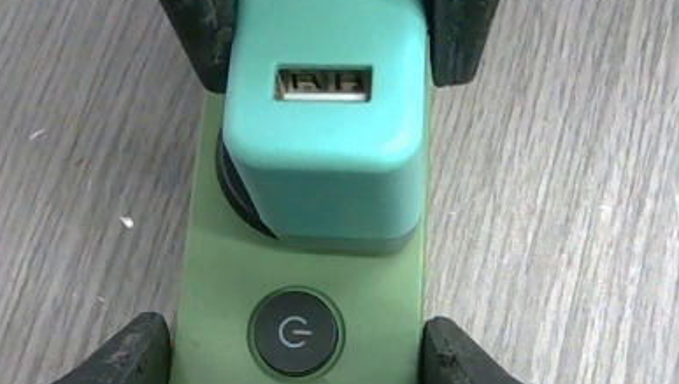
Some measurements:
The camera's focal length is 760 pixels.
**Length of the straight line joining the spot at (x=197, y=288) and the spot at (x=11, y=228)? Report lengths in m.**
0.064 metres

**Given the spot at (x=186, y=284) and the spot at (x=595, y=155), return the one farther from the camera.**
The spot at (x=595, y=155)

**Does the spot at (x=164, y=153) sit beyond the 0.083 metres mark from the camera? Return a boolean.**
True

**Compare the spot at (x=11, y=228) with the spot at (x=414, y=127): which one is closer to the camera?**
The spot at (x=414, y=127)

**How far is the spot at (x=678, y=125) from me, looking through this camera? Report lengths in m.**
0.175 metres

